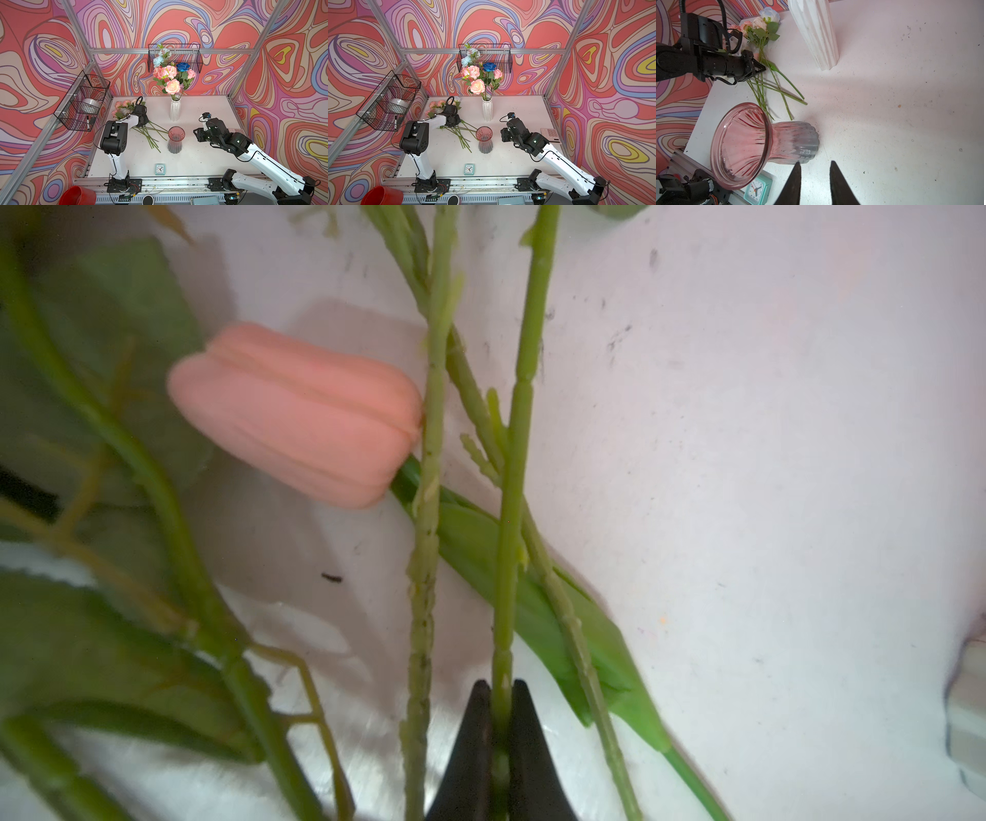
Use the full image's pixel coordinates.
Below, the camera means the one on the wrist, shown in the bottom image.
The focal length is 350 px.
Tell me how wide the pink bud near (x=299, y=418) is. Around 2.6 cm across.
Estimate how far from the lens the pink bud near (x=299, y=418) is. That's 6.6 cm.
